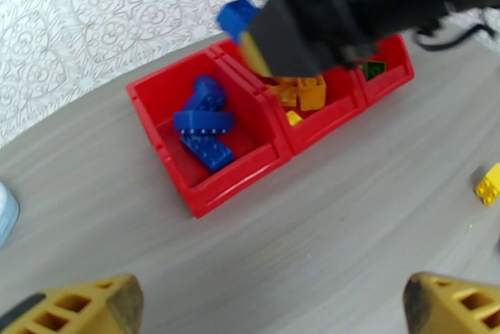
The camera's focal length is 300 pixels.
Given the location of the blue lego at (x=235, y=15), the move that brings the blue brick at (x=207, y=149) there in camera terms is 43 millimeters to the right, 100 millimeters up and 129 millimeters back.
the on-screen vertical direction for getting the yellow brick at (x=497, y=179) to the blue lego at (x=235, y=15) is up
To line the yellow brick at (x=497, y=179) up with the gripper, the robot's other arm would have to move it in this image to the left.
